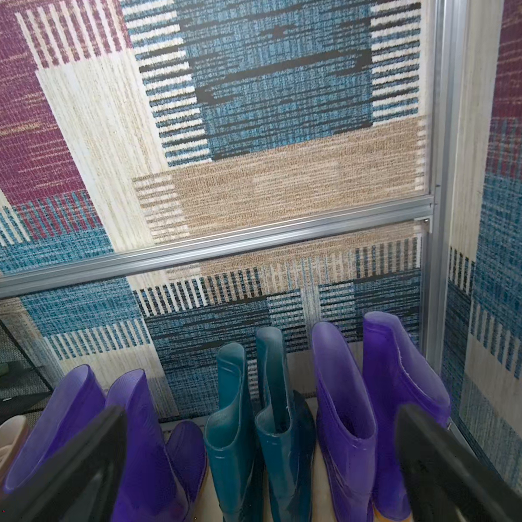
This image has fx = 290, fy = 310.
Operator: How far is the purple rubber boot at 334,419 displaced sideways from the gripper fingers?
A) left by 76 mm
B) right by 76 mm
Robot: B) right by 76 mm
Operator: Forward distance along the gripper's pointing direction, fingertips to the purple rubber boot at 334,419?
A) 146 mm
B) 69 mm
C) 310 mm
Robot: A) 146 mm
